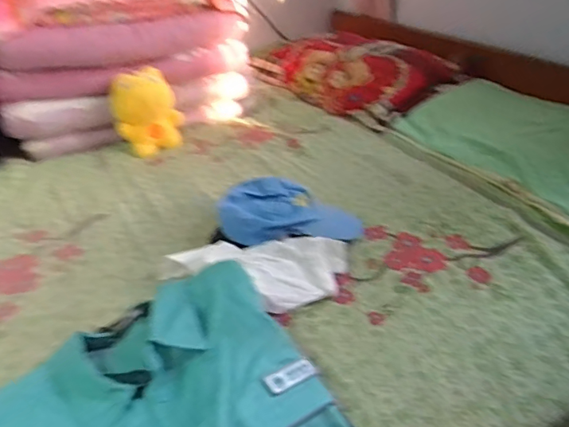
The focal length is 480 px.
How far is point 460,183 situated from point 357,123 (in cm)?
39.9

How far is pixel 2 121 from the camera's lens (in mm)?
1181

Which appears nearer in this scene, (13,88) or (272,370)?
(272,370)

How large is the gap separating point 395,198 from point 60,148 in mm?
860

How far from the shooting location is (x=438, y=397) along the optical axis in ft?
2.035

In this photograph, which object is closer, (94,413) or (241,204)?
(94,413)

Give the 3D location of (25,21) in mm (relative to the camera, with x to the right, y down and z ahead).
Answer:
(-592, -440, 1104)

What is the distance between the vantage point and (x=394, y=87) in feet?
4.774

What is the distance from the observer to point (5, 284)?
31.73 inches

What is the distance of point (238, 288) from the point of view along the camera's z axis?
622mm

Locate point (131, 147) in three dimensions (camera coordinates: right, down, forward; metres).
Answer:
(-0.405, -0.174, 1.281)

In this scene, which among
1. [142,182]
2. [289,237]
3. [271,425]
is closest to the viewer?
[271,425]

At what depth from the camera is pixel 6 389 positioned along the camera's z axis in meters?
0.535

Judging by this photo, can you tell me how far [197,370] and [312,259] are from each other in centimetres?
31.2

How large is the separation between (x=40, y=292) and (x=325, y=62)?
3.770 feet

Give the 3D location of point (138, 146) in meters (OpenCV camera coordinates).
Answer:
(-0.379, -0.175, 1.257)

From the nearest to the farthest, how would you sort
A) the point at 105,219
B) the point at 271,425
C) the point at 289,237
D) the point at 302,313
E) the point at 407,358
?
the point at 271,425
the point at 407,358
the point at 302,313
the point at 289,237
the point at 105,219

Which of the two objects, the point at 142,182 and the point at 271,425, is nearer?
the point at 271,425

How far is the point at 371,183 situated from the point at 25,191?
77.5cm

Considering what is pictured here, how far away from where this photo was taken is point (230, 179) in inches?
43.57

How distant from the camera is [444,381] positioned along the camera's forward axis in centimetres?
63.8

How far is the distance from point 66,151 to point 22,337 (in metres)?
0.677

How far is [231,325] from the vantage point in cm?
58.7
